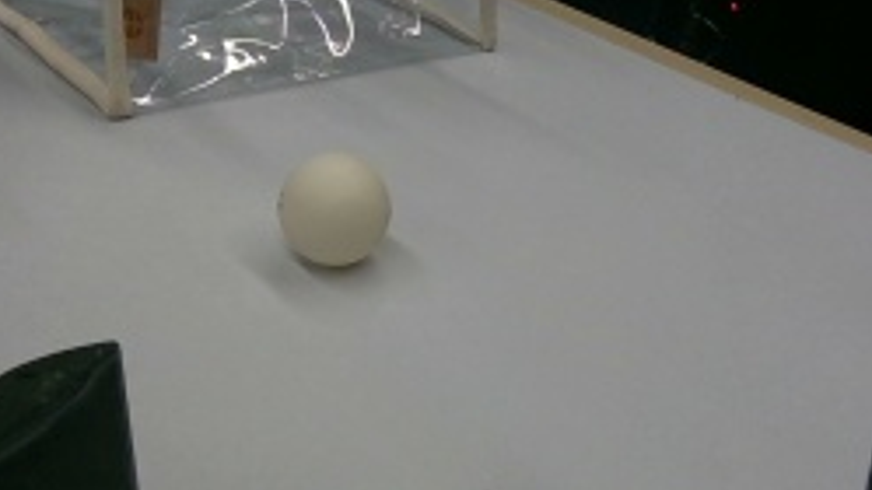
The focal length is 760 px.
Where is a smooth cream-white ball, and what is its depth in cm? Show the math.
Pixel: (330, 201)
Endpoints: (295, 170), (374, 249)
Apparent size = √((374 − 295)² + (249 − 170)²) = 112 px
Physical size ≈ 3.9 cm
Depth = focal length × physical size ÷ apparent size = 760 × 3.9 ÷ 112 = 26.5 cm
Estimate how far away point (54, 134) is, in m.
0.33
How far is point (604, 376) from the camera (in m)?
0.26
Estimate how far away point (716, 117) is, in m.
0.45
